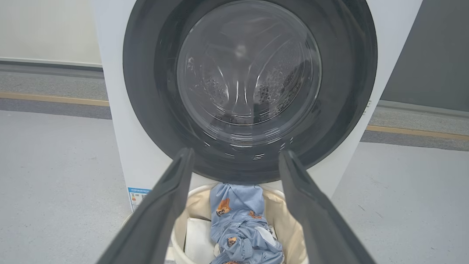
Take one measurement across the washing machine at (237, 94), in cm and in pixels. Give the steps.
Physical size ≈ 59.8 cm
Edge pixels: (108, 94), (381, 94)
Apparent size = 381 - 108 = 273 px
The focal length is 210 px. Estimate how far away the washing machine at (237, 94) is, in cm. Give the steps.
Distance from the camera = focal length × physical size / apparent size = 210 × 59.8 / 273 = 46.0 cm
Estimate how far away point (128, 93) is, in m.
0.431
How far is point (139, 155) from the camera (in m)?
0.543
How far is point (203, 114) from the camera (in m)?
0.510
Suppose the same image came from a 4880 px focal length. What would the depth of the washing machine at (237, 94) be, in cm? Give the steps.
Distance from the camera = focal length × physical size / apparent size = 4880 × 59.8 / 273 = 1069.0 cm
